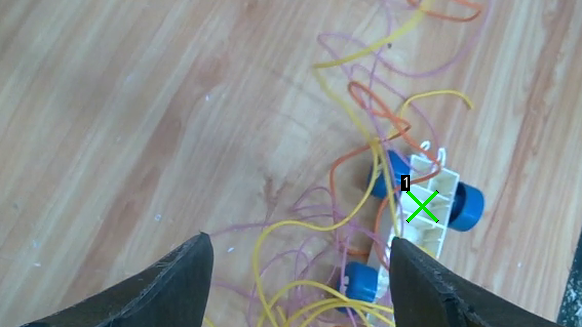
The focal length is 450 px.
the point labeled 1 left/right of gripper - right
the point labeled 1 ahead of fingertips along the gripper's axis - 6.8 cm
